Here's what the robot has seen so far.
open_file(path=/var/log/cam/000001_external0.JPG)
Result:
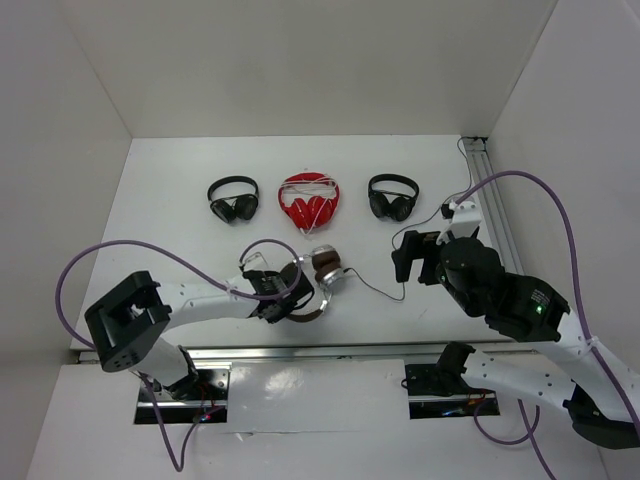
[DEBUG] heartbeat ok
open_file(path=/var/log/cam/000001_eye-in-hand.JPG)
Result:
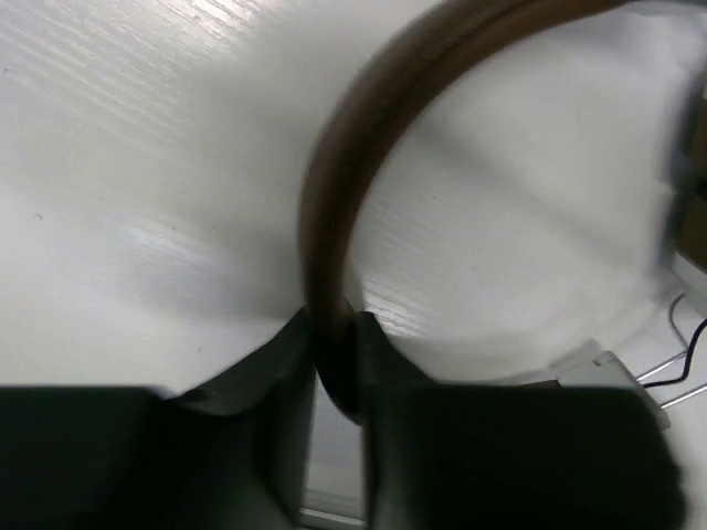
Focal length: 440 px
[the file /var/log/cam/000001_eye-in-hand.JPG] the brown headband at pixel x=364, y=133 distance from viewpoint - 11.3 centimeters
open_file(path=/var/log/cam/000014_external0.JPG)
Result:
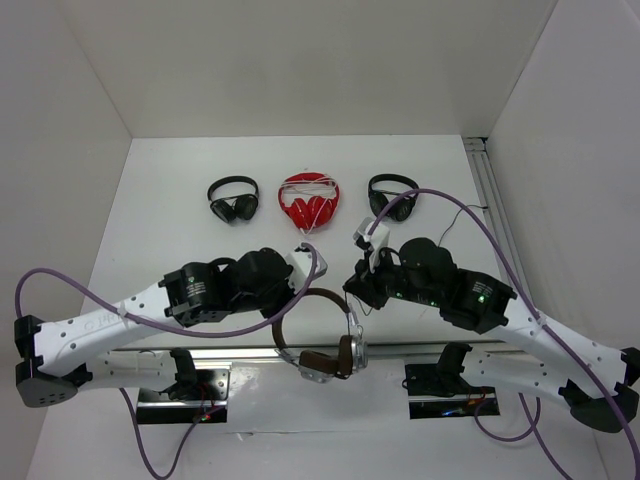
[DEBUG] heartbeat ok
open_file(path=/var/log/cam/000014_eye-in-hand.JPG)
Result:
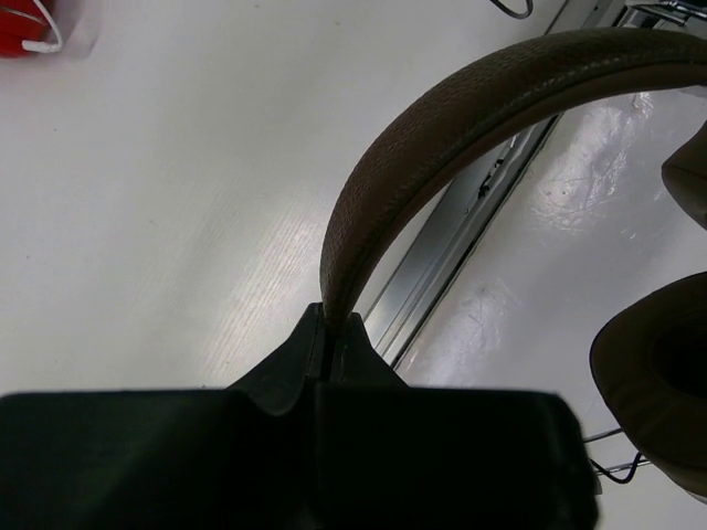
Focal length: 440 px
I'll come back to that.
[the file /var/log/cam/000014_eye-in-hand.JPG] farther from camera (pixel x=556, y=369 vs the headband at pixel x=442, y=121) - pixel x=556, y=369
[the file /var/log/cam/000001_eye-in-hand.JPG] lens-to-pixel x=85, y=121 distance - 11.5 centimeters
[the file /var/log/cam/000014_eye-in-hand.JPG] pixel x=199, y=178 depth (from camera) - 33.9 centimeters
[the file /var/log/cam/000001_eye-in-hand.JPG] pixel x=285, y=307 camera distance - 14.8 centimeters
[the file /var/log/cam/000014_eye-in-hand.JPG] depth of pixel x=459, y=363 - 34.6 centimeters
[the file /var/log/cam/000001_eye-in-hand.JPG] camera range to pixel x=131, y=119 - 11.6 centimeters
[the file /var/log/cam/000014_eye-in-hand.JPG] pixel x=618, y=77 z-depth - 9.6 centimeters
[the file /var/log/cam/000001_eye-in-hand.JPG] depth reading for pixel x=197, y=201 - 12.8 centimeters
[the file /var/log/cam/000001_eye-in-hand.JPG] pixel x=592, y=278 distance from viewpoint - 16.6 centimeters
